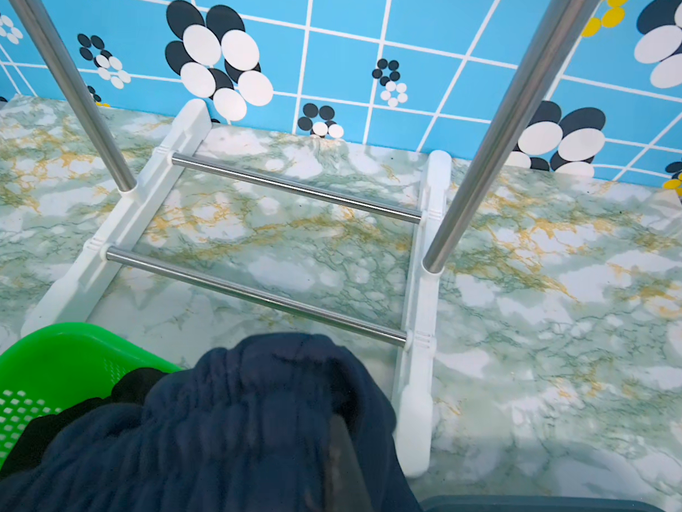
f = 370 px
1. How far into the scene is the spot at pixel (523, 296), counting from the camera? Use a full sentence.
The z-distance from the camera to the spot at pixel (523, 296) is 19.7 inches.
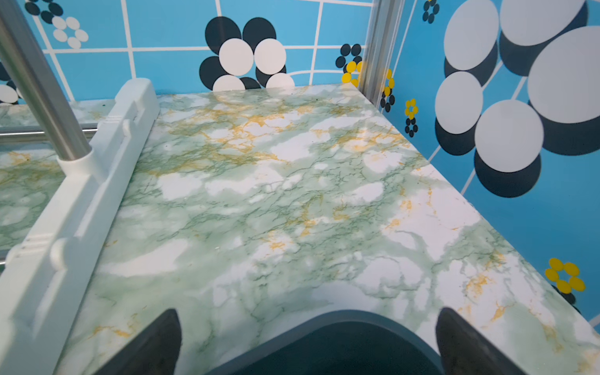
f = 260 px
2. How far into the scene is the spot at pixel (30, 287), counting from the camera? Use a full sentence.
The z-distance from the camera to the spot at pixel (30, 287) is 6.1 inches.
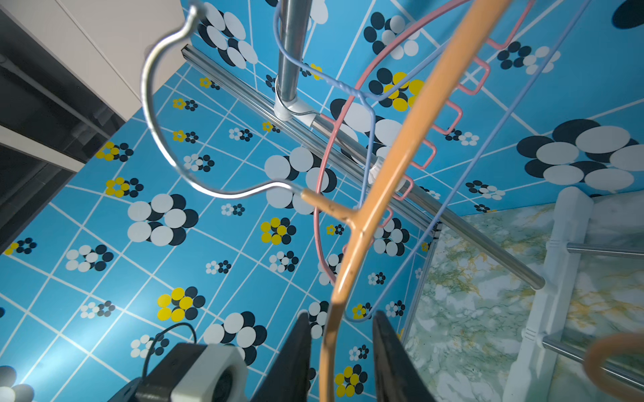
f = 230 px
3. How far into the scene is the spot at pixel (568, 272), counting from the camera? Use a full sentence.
The z-distance from the camera to the spot at pixel (568, 272) is 15.3 inches.
